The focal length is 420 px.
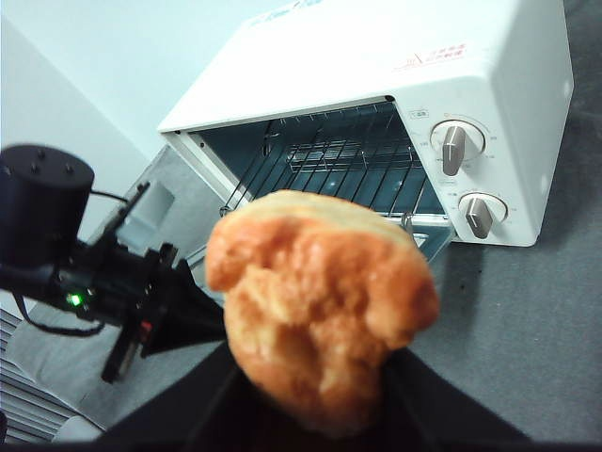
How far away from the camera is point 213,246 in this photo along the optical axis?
3.45 inches

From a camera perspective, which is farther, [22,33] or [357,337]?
[22,33]

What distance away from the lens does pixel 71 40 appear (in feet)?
3.65

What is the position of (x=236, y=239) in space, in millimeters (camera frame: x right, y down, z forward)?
(-14, 3, 84)

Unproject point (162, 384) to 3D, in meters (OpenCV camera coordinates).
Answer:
(-0.177, 0.193, 0.515)

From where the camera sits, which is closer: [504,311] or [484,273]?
[504,311]

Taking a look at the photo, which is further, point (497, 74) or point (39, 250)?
point (39, 250)

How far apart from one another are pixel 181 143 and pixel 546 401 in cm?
42.4

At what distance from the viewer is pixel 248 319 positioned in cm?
8.2

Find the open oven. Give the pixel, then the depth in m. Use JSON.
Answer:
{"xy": [423, 66], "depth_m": 0.280}

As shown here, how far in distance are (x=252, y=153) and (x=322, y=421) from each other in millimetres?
485

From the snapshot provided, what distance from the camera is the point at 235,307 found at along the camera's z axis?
0.08 meters

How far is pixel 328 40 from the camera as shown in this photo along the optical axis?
383 mm

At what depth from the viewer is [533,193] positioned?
333mm

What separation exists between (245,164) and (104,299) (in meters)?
0.26

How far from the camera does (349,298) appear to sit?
0.08 metres

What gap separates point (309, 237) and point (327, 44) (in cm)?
33.9

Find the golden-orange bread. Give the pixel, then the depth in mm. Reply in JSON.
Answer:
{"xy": [315, 306], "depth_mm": 80}

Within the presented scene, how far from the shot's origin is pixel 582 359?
0.31 meters
